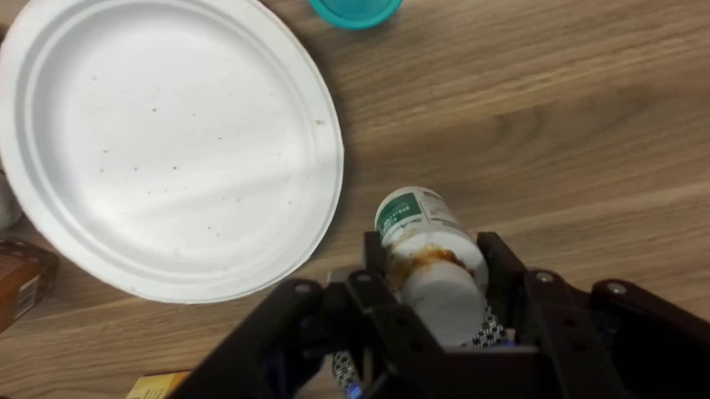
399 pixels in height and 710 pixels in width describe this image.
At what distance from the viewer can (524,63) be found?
0.251 m

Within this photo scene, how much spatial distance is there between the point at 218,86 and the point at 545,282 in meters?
0.221

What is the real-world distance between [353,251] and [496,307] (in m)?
0.163

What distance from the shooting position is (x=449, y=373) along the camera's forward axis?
0.256 ft

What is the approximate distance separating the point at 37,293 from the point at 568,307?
35.3 cm

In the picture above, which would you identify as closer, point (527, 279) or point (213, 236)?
point (527, 279)

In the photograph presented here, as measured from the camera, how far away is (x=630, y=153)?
26.9 centimetres

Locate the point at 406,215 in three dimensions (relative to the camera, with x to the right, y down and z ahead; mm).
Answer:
(21, 6, 174)

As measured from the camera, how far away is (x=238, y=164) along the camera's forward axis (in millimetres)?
277

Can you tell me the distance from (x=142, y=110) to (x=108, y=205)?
0.077m

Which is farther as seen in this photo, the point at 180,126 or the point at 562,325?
the point at 180,126

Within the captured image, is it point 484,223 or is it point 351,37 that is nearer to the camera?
point 351,37

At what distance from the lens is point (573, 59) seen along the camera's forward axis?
0.816ft

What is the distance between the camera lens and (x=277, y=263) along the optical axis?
287mm

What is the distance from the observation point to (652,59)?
9.74 inches

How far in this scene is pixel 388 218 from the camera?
0.187 m

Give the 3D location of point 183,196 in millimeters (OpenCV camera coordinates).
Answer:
(-121, -4, 286)
